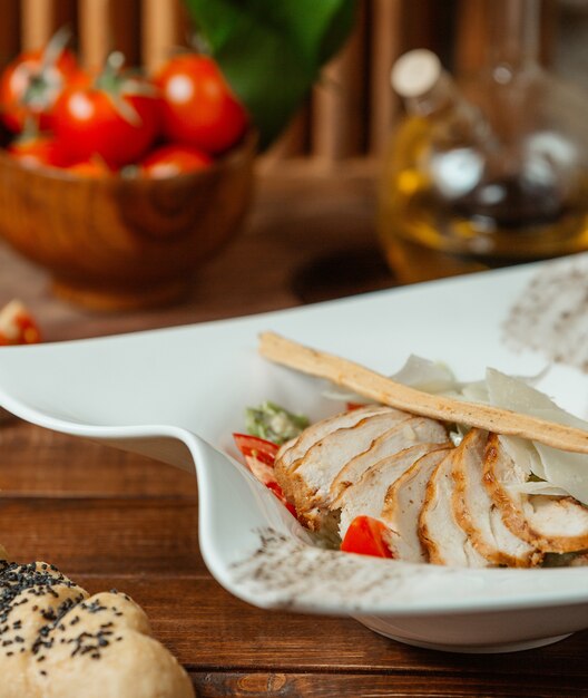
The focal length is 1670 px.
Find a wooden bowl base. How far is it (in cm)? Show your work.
Location: (121, 294)
Edges: (54, 293), (187, 294)
Apparent size = √((187 − 54)² + (294 − 293)²) = 133 px
True size ≈ 7.0 cm
Depth = focal length × true size / apparent size = 1670 × 7.0 / 133 = 87.9 cm
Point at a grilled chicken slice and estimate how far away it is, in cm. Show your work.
Location: (484, 510)
Edges: (459, 447), (511, 566)
Apparent size = √((511 − 459)² + (566 − 447)²) = 130 px
True size ≈ 4.8 cm
Depth = focal length × true size / apparent size = 1670 × 4.8 / 130 = 61.7 cm
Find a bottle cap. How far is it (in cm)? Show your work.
Location: (415, 73)
Edges: (394, 89), (435, 56)
Apparent size = √((435 − 394)² + (89 − 56)²) = 53 px
True size ≈ 2.6 cm
Depth = focal length × true size / apparent size = 1670 × 2.6 / 53 = 81.9 cm
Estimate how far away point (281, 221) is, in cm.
100.7
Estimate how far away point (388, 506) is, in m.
0.61
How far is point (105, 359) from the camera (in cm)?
67.5
